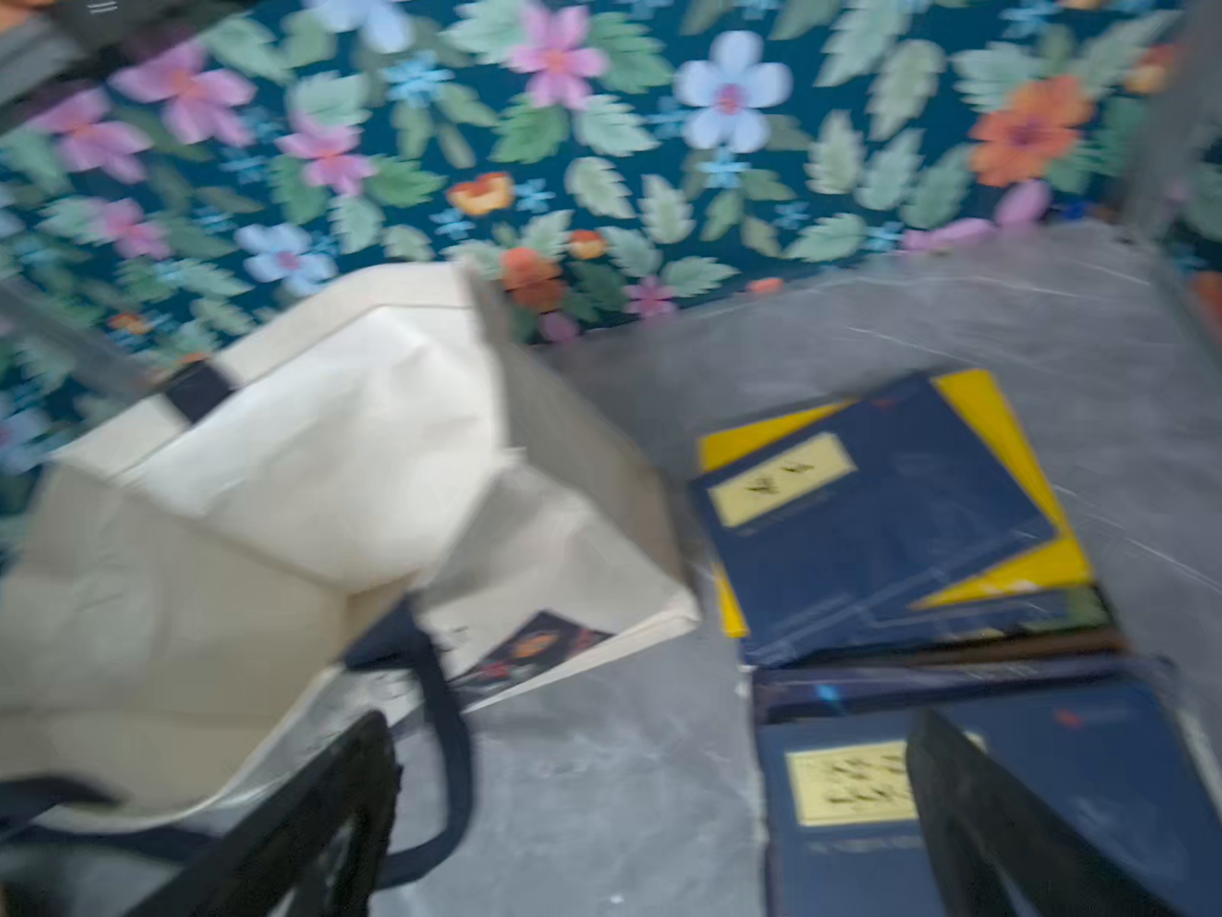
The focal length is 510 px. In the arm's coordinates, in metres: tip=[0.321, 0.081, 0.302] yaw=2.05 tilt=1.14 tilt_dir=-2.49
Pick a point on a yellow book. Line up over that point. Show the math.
Yellow book: pixel (991, 406)
Where the gripper would land: (790, 823)
Offset right in the picture: about 0.168 m
Offset up in the picture: about 0.213 m
Picture right, in the arm's axes = (cos(yaw), sin(yaw)) = (cos(2.05), sin(2.05)) = (-0.461, 0.887)
Picture up, in the arm's axes = (-sin(yaw), cos(yaw)) = (-0.887, -0.461)
Move = offset right * picture right + offset up * picture up = 0.168 * (-0.461, 0.887) + 0.213 * (-0.887, -0.461) = (-0.266, 0.051) m
New position = tip + move = (0.321, 0.081) + (-0.266, 0.051) = (0.055, 0.132) m
Length of the move = sqrt((-0.266)^2 + 0.051^2) = 0.271 m
Lined up before moving (within 0.02 m)? 0.271 >= 0.02, so no
